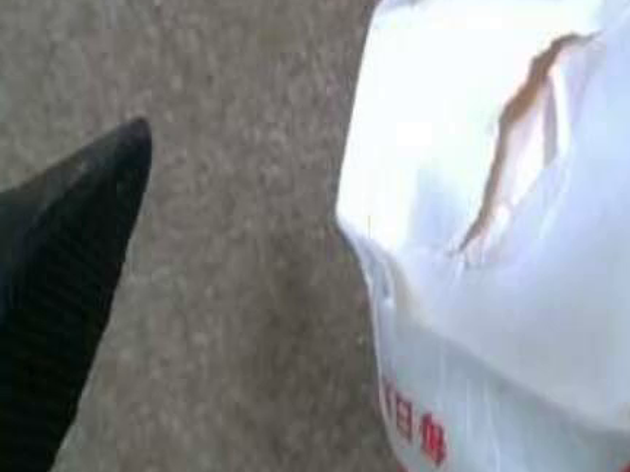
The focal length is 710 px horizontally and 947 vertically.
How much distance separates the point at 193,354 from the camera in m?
0.19

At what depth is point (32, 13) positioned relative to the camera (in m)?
0.19

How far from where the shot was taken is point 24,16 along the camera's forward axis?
0.19m

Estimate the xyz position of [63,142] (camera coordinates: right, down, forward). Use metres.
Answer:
(-0.064, -0.019, 0.189)

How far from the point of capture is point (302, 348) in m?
0.18

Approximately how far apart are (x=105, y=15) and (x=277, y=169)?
0.05m

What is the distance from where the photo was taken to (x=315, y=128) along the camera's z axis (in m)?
0.18

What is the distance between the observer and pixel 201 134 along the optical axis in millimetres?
185

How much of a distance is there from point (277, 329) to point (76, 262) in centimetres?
8.9

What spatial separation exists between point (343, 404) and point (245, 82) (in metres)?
0.07

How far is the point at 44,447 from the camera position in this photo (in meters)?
0.10

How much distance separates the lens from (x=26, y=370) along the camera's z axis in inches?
3.54

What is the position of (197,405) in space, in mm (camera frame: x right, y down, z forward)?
(-29, 32, 188)

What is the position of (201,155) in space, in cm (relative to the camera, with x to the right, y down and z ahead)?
(-2.8, -1.6, 18.6)

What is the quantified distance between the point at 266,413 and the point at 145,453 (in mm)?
32

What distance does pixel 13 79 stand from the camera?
0.19m
